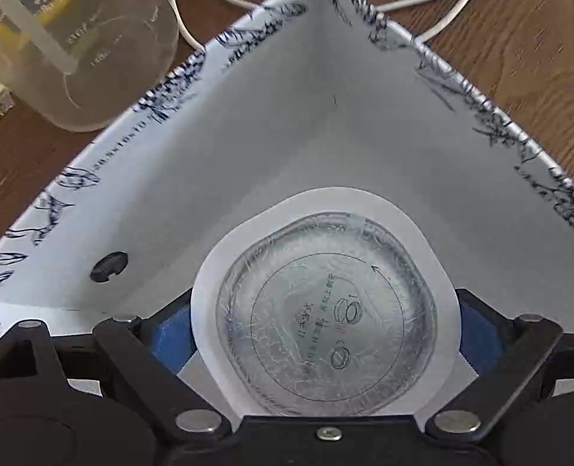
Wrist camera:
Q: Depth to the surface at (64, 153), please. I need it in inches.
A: I'd say 9.0in.
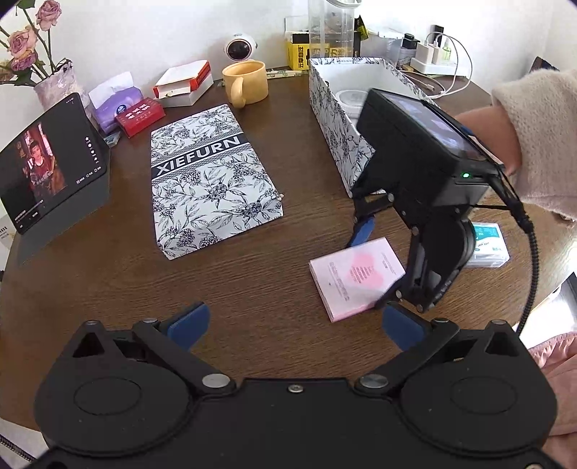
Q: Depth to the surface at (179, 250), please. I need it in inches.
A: I'd say 11.8in.
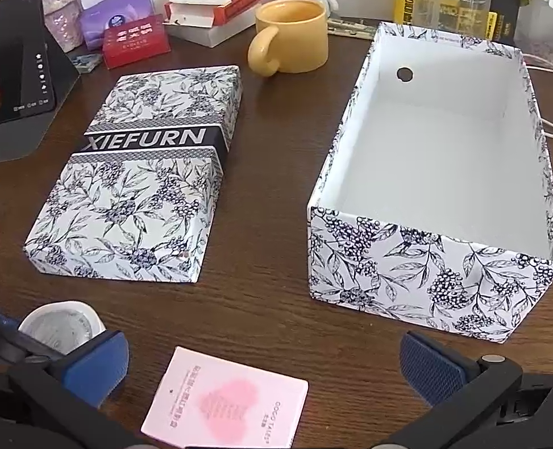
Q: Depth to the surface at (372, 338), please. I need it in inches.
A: I'd say 11.3in.
